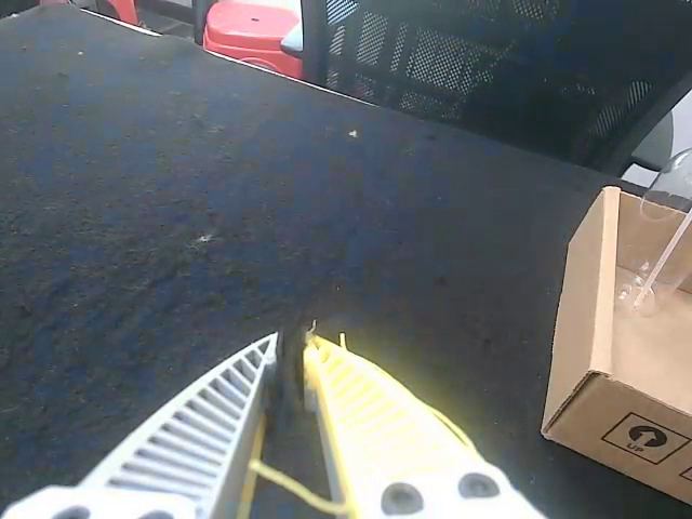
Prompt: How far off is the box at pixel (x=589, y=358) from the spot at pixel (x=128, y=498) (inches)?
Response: about 7.3 in

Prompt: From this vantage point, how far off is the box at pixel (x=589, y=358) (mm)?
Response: about 199 mm

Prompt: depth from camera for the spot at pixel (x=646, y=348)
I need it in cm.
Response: about 27.4 cm

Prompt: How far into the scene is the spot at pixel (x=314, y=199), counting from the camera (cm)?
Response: about 33.5 cm

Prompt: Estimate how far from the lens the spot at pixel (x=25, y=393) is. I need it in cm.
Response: about 21.7 cm

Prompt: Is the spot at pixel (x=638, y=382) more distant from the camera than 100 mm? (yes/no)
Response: yes

